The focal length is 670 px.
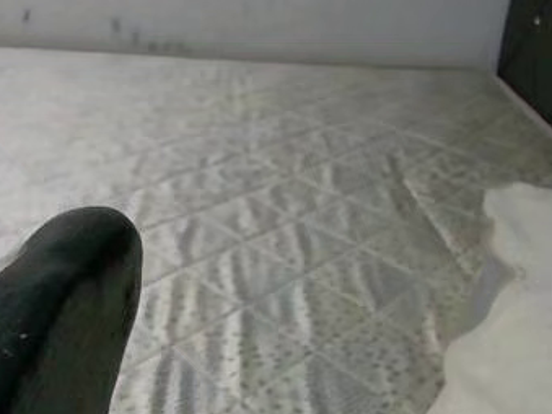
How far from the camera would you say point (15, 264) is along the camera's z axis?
84mm

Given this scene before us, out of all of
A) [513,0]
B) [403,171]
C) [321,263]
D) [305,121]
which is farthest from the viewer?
[513,0]

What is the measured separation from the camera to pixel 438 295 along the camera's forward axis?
739 millimetres

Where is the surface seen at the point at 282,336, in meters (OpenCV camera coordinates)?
(0.008, 0.129, 0.664)

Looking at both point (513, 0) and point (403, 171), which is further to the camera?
point (513, 0)

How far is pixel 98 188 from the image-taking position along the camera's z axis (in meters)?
0.899

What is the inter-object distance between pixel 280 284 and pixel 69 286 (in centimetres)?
66.6

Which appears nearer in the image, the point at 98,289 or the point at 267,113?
the point at 98,289

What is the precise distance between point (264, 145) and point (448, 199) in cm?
29.8

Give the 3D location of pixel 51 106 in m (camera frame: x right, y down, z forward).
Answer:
(-0.370, -0.165, 1.132)

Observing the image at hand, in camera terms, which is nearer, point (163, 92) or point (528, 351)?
point (528, 351)

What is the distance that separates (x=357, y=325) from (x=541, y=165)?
539 millimetres

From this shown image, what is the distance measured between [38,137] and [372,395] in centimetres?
67.3

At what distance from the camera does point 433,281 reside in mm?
764

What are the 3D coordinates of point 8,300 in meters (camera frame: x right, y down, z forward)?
(-0.029, 0.010, 0.074)

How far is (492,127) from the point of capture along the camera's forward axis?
1.184 metres

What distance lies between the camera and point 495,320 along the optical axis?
0.506 metres

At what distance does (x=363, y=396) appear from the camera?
1.960 feet

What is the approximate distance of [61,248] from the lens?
8.6 centimetres

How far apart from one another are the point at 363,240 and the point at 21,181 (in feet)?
1.503

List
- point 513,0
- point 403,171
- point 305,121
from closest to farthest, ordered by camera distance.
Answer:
point 403,171 → point 305,121 → point 513,0

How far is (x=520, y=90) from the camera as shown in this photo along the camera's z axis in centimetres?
131.0

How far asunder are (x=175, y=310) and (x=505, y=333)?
33.8cm
